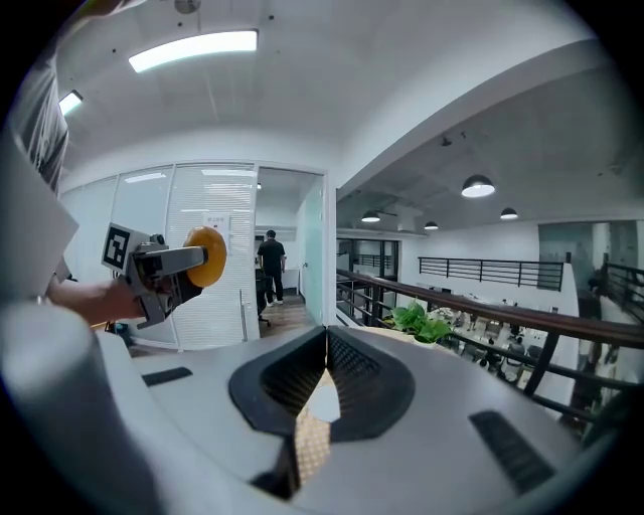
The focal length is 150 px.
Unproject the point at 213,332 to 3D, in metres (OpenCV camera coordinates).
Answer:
(-1.409, 0.981, 1.515)

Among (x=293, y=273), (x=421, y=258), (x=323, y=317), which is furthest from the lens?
(x=421, y=258)

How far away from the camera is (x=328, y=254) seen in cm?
202.9

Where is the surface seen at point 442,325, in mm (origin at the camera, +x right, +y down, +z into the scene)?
(504, 313, 534)

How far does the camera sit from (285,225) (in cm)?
451.9

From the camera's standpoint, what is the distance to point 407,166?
3.321 metres

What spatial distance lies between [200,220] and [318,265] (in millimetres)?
1645

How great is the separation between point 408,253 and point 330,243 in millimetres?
6470

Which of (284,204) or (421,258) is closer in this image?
(284,204)

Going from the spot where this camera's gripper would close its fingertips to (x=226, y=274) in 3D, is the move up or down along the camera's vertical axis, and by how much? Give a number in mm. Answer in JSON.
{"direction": "down", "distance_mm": 186}

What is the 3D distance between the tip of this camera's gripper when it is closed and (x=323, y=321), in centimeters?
211.9

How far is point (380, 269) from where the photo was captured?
22.916 ft

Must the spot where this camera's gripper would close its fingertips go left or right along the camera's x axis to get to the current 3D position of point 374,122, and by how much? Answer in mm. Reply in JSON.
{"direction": "right", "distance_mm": 504}

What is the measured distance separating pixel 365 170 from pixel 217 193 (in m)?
1.777

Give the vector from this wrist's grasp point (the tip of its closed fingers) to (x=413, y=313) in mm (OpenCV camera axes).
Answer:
(391, 212, 493)

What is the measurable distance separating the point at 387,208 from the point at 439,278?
13.969 feet

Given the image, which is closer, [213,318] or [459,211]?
[213,318]

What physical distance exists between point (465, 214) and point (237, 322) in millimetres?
7414

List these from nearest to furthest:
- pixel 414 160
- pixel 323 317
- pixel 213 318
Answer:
pixel 213 318 → pixel 323 317 → pixel 414 160

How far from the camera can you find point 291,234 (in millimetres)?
4790

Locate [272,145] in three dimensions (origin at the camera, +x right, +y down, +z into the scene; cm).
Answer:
(-74.4, -148.3, 174.9)

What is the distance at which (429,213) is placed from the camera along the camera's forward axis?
589.4cm

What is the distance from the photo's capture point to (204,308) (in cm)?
149.1

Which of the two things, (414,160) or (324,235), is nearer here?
(324,235)

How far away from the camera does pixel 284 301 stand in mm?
3703

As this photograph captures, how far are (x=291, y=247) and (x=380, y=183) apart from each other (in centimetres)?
353.6

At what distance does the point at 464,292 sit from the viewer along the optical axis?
4.865 metres
